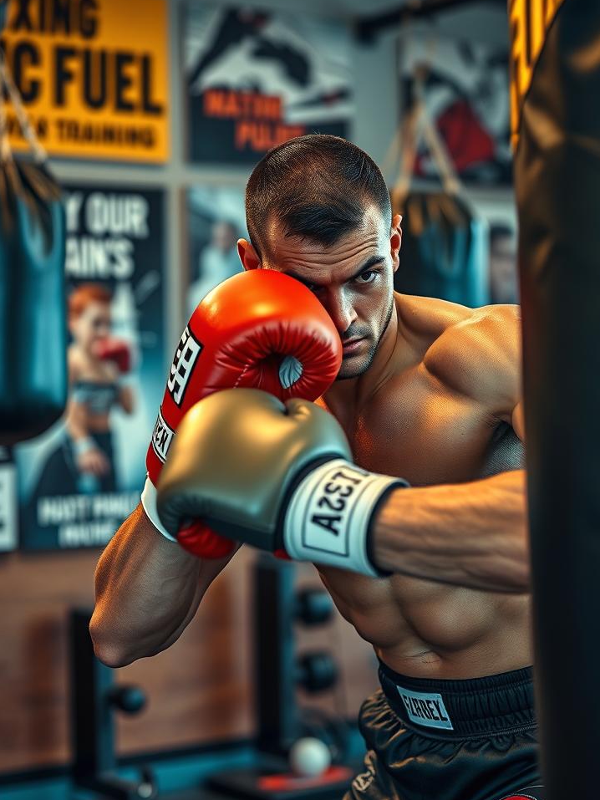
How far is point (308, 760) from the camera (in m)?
4.195
